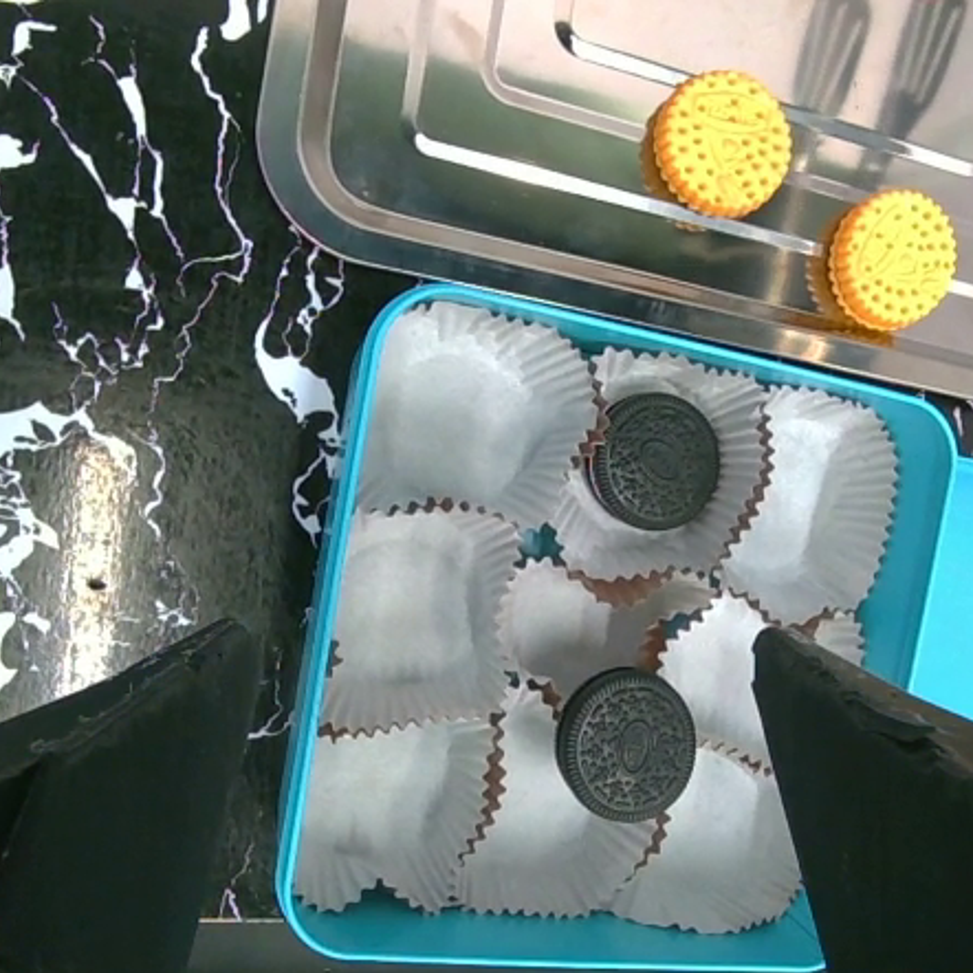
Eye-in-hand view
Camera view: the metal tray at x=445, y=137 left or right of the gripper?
The answer is left.
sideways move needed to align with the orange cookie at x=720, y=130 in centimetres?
Roughly 6.7 centimetres right for the orange cookie at x=720, y=130.
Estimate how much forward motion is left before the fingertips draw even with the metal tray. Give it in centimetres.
Looks like 19.2 centimetres.
